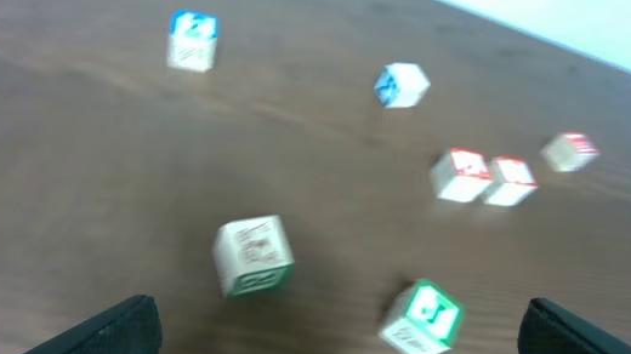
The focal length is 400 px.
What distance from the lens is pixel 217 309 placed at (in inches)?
8.27

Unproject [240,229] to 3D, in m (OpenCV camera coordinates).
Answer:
(-0.039, 0.028, 0.209)

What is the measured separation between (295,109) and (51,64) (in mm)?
171

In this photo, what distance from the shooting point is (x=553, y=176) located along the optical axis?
15.42 inches

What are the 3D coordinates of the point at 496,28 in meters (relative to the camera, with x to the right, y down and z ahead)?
(0.277, -0.227, 0.586)

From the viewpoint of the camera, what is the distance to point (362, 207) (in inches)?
11.20

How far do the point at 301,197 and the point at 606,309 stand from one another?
262mm

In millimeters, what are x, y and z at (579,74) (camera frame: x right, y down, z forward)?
(413, -161, 592)

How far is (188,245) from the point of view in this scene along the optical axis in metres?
0.226

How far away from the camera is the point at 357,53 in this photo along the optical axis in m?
0.409

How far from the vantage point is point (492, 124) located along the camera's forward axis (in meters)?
0.414

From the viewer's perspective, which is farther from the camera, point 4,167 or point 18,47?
point 18,47

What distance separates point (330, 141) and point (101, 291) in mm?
187

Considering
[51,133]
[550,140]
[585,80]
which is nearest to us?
[51,133]

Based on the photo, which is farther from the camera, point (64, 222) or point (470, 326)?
point (470, 326)

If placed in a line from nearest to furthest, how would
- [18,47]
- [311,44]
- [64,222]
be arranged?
[64,222] < [18,47] < [311,44]

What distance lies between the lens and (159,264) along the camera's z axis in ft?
0.705

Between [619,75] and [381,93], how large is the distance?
551mm

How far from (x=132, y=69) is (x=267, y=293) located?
0.634 feet

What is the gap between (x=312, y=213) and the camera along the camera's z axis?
0.878ft

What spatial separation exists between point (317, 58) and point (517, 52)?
0.349m

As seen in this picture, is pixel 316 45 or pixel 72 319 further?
pixel 316 45

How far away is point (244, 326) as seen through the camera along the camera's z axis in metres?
0.209
